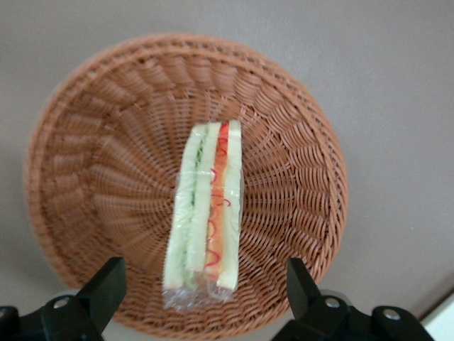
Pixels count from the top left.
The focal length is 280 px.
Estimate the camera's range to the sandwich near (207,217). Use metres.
0.198 m or so.
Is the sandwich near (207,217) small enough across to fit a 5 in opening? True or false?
True.
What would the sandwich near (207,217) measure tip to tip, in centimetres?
That's around 15.2 cm.
